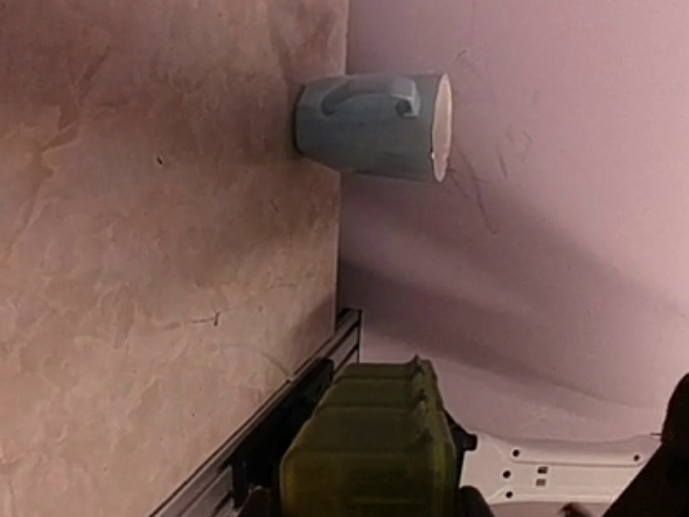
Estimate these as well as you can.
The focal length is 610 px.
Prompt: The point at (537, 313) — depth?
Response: 64.4cm

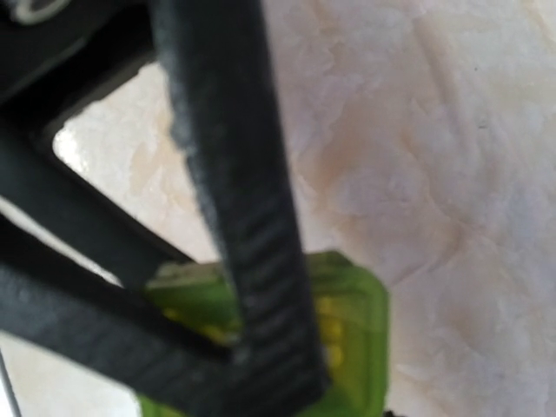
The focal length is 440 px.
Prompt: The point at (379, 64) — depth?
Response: 24.4cm

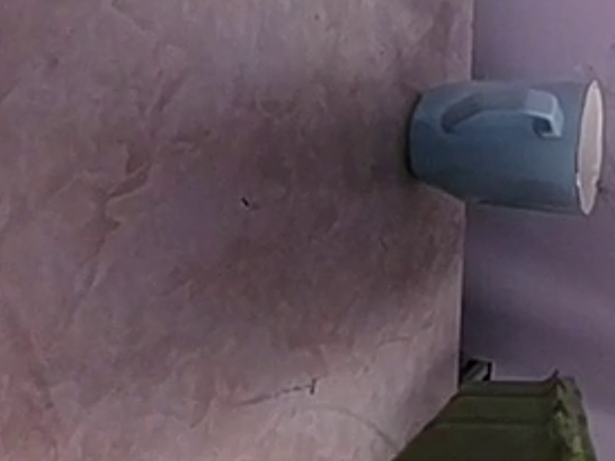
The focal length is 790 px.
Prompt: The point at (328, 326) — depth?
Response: 41.9cm

